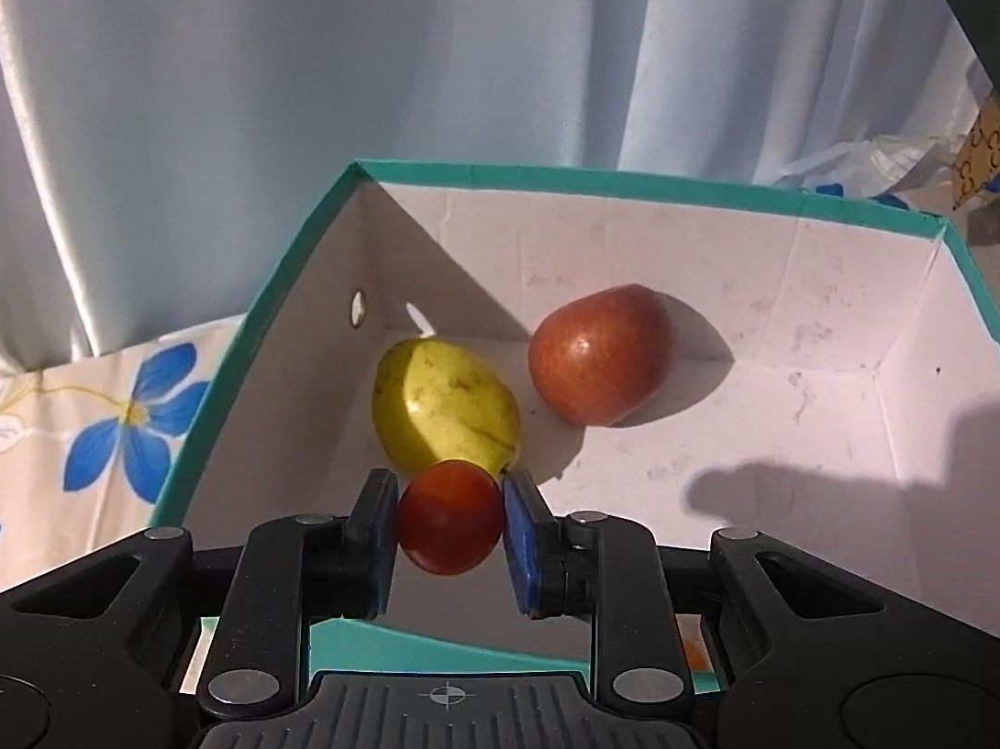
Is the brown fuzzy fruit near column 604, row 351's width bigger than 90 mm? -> no
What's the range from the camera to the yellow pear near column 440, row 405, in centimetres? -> The camera is 26.9 cm from the yellow pear near column 440, row 405.
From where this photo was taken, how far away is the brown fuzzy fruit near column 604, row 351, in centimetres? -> Roughly 28.0 cm.
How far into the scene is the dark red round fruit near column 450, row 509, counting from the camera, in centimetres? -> Roughly 12.7 cm.
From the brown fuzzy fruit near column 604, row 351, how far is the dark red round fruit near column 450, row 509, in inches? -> Around 6.6 in, point to point.
